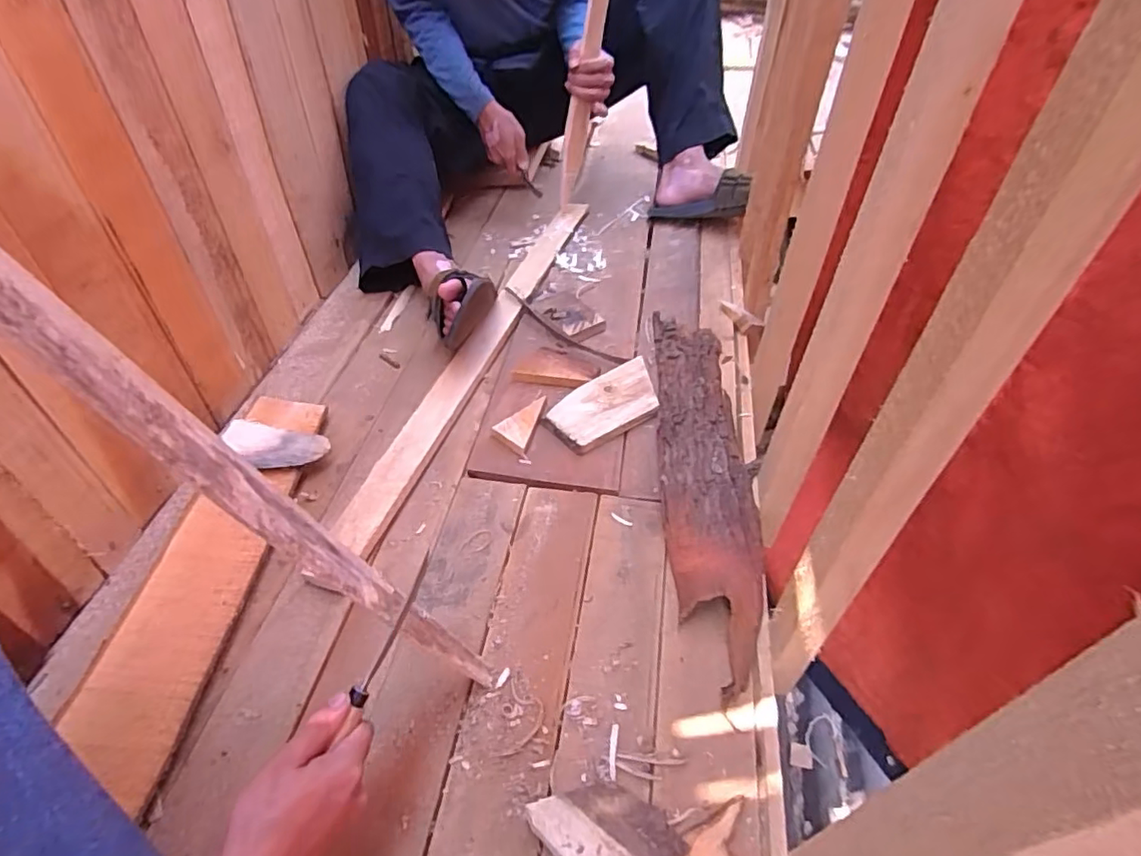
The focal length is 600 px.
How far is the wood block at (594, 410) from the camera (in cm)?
81.8
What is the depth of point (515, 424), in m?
0.801
